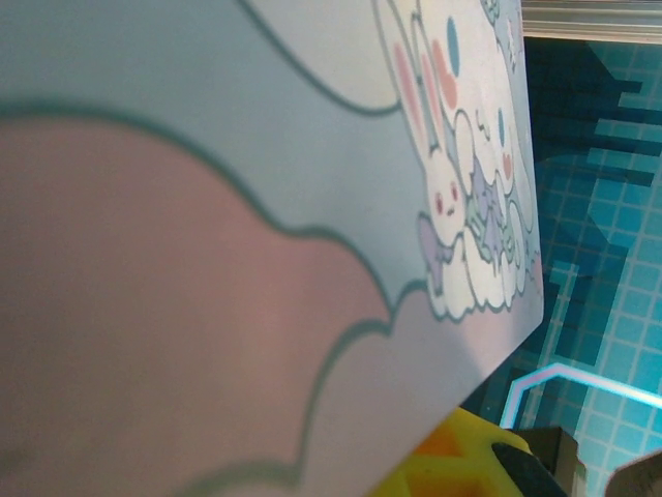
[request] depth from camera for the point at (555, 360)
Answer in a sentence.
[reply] I'd say 585 millimetres.
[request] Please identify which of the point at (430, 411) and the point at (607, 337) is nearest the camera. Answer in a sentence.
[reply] The point at (430, 411) is nearer.
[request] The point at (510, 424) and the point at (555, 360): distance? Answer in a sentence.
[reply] I get 117 millimetres.
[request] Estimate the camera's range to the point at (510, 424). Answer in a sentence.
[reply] That's 602 millimetres.
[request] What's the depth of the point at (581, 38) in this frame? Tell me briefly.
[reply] Looks like 587 millimetres.
